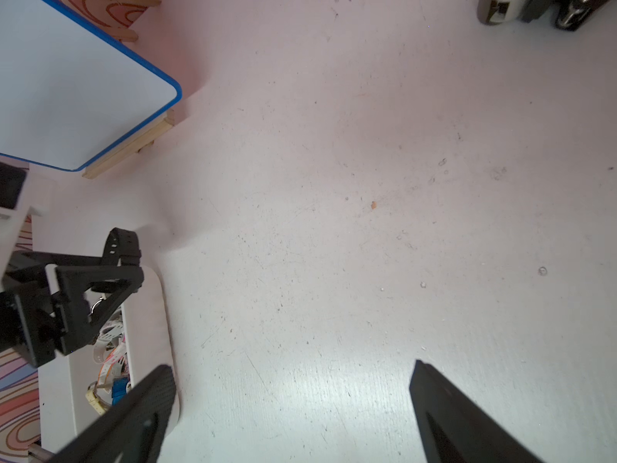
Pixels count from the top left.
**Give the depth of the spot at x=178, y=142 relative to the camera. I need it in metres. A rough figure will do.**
0.37 metres

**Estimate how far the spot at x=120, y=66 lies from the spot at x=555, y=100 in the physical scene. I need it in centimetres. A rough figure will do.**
39 centimetres

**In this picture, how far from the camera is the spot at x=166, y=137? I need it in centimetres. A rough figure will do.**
38 centimetres

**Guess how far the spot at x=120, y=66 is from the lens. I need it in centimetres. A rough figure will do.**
26 centimetres

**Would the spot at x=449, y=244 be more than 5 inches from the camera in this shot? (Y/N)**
Y

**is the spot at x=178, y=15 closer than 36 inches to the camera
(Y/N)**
Y

